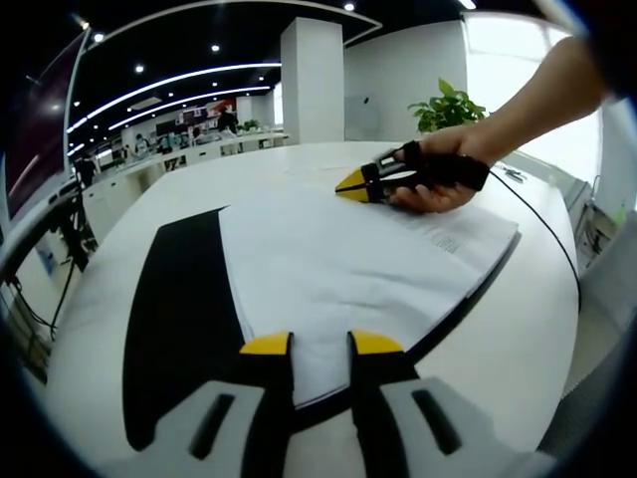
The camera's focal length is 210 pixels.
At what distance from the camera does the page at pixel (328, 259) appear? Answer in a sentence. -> Looking through the camera, the page at pixel (328, 259) is about 188 mm away.
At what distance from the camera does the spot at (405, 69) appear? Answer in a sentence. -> Looking through the camera, the spot at (405, 69) is about 2075 mm away.
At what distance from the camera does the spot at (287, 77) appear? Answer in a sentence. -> Looking through the camera, the spot at (287, 77) is about 2342 mm away.
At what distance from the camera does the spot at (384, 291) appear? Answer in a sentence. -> Looking through the camera, the spot at (384, 291) is about 150 mm away.
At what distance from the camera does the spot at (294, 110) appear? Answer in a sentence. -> Looking through the camera, the spot at (294, 110) is about 2461 mm away.
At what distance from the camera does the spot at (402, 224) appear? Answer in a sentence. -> Looking through the camera, the spot at (402, 224) is about 230 mm away.
